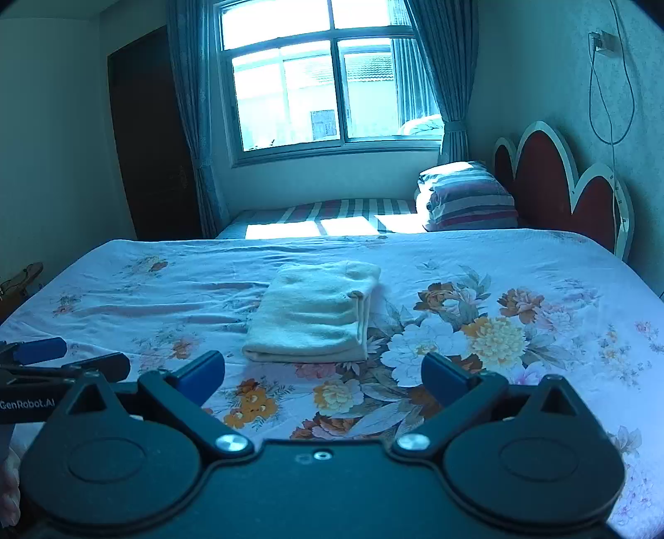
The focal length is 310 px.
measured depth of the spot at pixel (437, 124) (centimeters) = 227
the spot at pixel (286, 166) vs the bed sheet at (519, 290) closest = bed sheet at (519, 290)
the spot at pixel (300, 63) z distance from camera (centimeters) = 196
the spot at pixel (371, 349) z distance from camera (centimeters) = 48
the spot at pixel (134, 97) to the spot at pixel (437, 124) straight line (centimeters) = 271
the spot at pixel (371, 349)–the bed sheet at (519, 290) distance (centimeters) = 35
